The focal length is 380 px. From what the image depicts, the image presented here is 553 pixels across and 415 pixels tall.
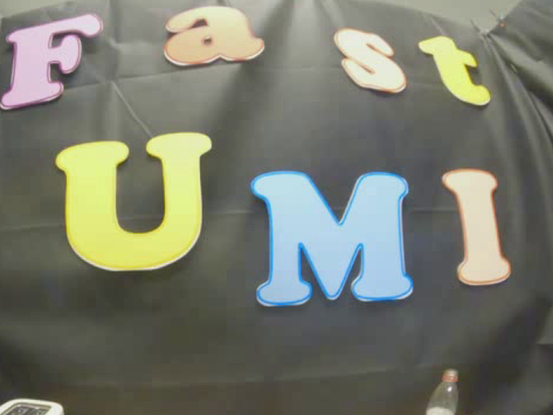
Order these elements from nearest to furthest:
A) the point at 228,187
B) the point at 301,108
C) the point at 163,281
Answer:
the point at 163,281, the point at 228,187, the point at 301,108

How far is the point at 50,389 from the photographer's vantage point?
2.224 feet

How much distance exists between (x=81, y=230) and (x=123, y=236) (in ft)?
0.34

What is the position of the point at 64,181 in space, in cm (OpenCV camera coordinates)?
(-49.5, -8.8, 79.1)

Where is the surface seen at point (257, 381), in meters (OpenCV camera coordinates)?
(-0.020, 0.442, 0.770)

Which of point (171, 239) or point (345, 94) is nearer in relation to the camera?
point (171, 239)

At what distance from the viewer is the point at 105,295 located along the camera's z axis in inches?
29.28

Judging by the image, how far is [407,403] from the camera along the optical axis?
80.2cm

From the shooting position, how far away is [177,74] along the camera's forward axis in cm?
95.3

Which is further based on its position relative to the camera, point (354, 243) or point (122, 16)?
point (122, 16)

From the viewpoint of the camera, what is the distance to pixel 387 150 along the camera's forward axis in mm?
965

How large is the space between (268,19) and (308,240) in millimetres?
800

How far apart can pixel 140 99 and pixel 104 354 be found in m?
0.74

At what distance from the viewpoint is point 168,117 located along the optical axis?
90.4cm

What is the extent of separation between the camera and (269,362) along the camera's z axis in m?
0.78

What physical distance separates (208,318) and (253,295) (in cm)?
11.6

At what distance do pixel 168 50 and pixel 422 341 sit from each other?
1.10 meters

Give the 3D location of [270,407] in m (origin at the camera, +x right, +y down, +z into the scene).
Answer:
(0.020, 0.517, 0.764)

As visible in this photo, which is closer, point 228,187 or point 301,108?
point 228,187

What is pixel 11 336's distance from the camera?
0.67 meters

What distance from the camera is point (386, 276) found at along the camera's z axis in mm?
869

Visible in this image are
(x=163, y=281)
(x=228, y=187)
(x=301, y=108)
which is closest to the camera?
(x=163, y=281)

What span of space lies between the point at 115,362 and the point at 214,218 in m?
0.45
